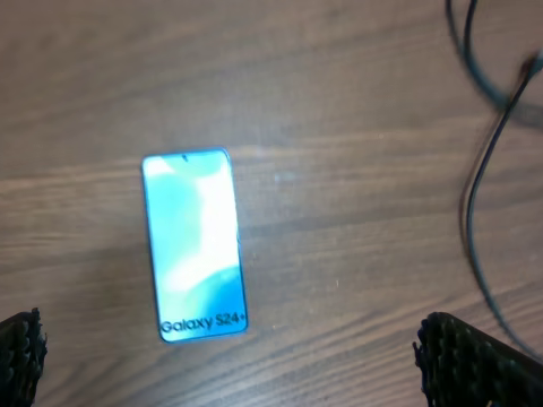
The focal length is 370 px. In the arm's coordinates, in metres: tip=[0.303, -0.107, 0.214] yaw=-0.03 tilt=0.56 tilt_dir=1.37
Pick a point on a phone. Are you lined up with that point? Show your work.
Phone: pixel (195, 242)
Spot straight below the gripper: (192, 266)
Gap right in the picture ≈ 0.001 m
Gap up in the picture ≈ 0.021 m
Picture right, in the arm's axes = (cos(yaw), sin(yaw)) = (cos(-0.03), sin(-0.03)) = (1.000, -0.030)
Picture up, in the arm's axes = (-sin(yaw), cos(yaw)) = (0.030, 1.000)
Move = gap right · picture right + gap up · picture up = 0.001 · (1.000, -0.030) + 0.021 · (0.030, 1.000) = (0.002, 0.021) m
New position = tip + move = (0.303, -0.107) + (0.002, 0.021) = (0.305, -0.086) m
Distance to move = √(0.002² + 0.021²) = 0.021 m
Lined up (within 0.02 m)? 0.021 ≥ 0.02, so no
